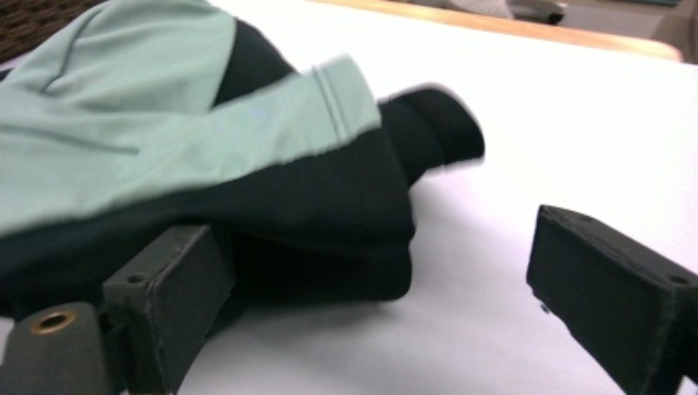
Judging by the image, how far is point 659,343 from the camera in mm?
62

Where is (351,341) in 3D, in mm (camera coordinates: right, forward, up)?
(1, 155, -63)

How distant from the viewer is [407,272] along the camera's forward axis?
14.6cm

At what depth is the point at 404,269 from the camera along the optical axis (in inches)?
5.57

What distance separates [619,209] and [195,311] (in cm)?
22.5

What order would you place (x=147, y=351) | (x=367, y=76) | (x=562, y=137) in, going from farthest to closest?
(x=367, y=76) → (x=562, y=137) → (x=147, y=351)

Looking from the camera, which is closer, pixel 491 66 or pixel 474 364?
pixel 474 364

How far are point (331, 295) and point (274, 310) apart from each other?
0.090ft

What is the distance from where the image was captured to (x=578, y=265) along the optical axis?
0.079 metres

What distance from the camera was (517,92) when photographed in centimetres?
28.3

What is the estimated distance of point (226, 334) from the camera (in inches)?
6.23

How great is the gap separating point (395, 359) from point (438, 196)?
0.098 metres

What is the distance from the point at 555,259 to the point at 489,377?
8.2 cm

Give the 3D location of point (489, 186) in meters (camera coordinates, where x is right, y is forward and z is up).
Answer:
(0.085, 0.216, 0.006)

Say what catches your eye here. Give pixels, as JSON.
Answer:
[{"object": "garment", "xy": [204, 173]}]

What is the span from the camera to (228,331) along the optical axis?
159 mm

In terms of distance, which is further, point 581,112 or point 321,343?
point 581,112

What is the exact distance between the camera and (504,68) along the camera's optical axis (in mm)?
310
